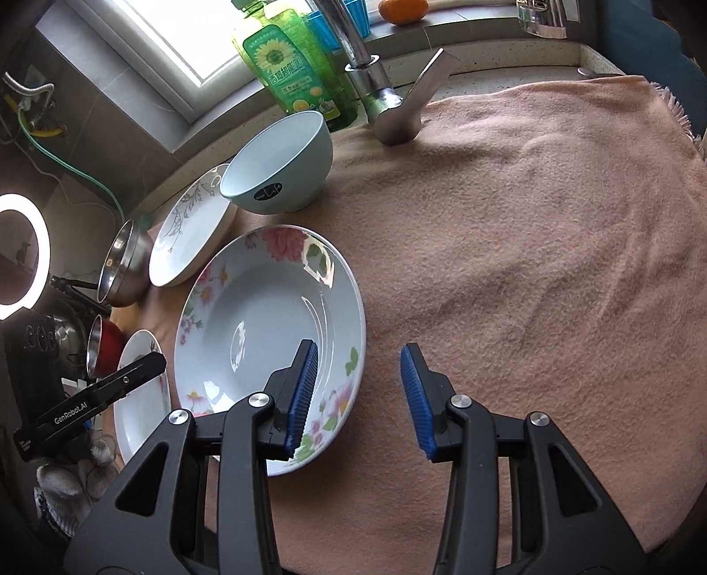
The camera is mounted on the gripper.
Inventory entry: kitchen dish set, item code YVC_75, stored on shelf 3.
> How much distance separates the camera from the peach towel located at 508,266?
14.9 centimeters from the camera.
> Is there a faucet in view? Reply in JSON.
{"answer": "yes"}
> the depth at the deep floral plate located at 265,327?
The depth is 20.2 centimeters.
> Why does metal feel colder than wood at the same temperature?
Metal conducts heat away from your skin faster than wood does.
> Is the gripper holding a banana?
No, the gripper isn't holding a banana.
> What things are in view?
Plates, bowls, a faucet, a green bottle, a cloth, a ring light and gripper jaws.
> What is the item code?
The item code is YVC_75.
